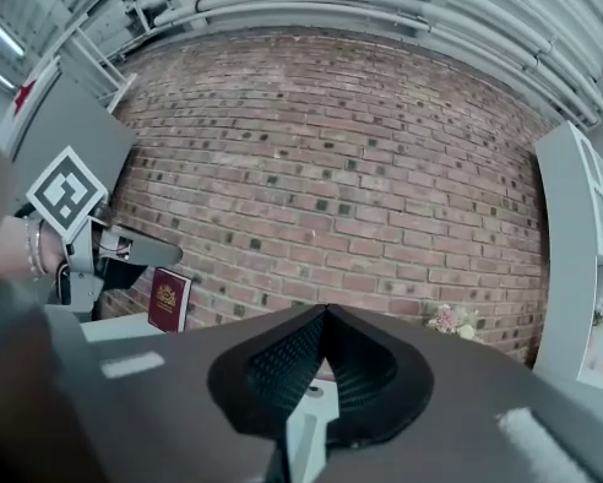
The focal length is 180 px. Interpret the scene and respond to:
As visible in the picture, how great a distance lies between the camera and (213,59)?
2.529 ft

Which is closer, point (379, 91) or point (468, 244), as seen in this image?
point (468, 244)

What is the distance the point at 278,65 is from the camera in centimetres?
70.1

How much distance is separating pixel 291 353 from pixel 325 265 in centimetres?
52.4

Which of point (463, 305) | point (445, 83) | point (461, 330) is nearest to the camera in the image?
point (461, 330)

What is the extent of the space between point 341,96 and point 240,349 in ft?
2.958

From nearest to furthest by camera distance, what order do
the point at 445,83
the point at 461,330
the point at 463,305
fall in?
the point at 461,330 < the point at 463,305 < the point at 445,83

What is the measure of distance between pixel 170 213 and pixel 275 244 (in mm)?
466

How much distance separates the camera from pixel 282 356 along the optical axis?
2.98 inches

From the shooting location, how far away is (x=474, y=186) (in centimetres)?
54.0

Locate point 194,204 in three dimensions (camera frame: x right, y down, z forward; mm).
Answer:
(-422, -135, 676)

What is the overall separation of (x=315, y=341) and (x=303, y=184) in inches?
23.09

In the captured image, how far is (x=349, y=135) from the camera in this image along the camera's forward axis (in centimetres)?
62.2

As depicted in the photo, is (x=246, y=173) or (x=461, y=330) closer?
(x=461, y=330)

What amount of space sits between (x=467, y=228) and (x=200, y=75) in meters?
1.551

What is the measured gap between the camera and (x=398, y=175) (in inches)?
23.10

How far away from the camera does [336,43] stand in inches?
26.78

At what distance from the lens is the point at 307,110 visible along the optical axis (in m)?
0.653

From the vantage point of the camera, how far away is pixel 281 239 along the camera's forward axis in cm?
62.3

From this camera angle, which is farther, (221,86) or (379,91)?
(221,86)

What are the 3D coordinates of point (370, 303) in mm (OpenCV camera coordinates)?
(219, 206, 569)

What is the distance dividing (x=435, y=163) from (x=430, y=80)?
0.543 meters

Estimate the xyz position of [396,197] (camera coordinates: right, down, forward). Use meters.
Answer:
(0.333, -0.148, 0.583)
